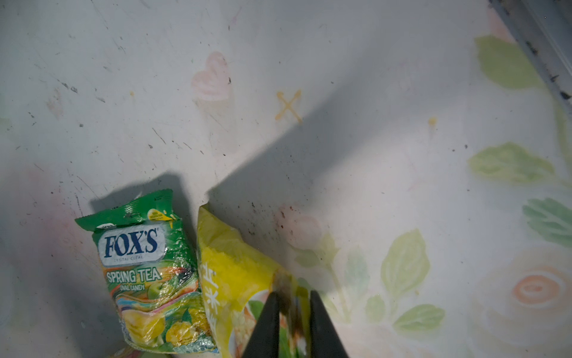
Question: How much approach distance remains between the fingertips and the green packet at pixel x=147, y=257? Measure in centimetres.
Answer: Approx. 7.4 centimetres.

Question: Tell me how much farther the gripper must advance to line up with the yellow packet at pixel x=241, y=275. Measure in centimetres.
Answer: Approx. 1.5 centimetres.

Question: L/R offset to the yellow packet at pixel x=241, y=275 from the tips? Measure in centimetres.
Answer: Left 2.6 centimetres.

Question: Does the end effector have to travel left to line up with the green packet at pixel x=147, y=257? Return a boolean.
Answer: True

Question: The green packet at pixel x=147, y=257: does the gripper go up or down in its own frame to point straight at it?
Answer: Down.

